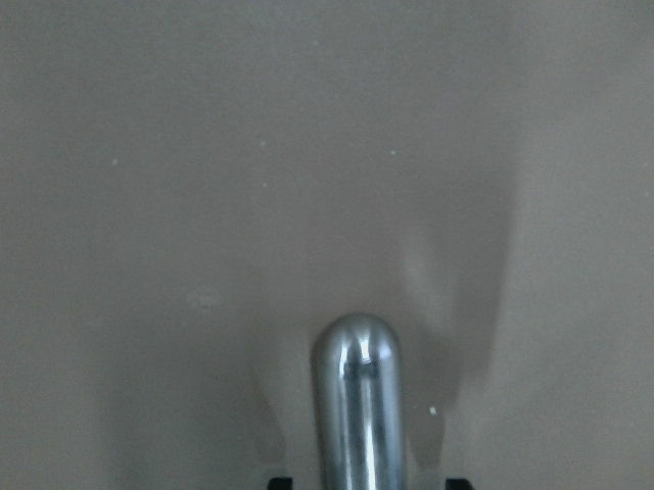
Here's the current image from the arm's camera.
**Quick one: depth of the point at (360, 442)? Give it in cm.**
Approx. 13.9 cm.

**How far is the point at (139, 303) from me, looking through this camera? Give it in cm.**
Approx. 13.8 cm.

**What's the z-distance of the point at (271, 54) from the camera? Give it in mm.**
Approx. 122 mm.

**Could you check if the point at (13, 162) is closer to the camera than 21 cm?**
Yes.

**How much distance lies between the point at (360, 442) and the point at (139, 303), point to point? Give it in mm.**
Approx. 76 mm.

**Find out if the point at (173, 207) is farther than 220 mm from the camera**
No.

